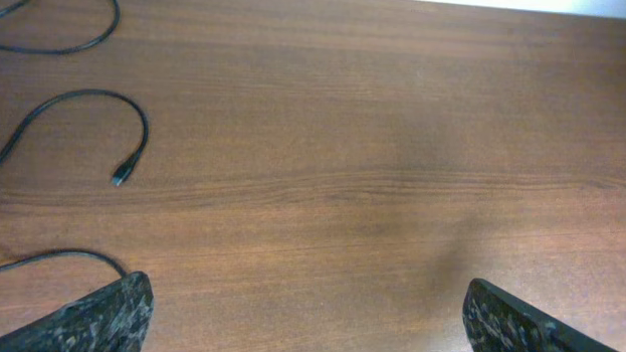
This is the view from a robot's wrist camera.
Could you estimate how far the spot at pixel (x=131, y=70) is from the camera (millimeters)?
Estimated at 471 millimetres.

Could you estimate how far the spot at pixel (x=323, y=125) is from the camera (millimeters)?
Estimated at 490 millimetres.

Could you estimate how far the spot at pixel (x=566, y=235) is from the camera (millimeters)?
Estimated at 484 millimetres.

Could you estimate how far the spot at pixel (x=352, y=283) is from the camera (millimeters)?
Estimated at 403 millimetres.

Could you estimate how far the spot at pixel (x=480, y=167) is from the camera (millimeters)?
Estimated at 508 millimetres.

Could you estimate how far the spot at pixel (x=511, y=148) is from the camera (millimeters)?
Estimated at 536 millimetres.

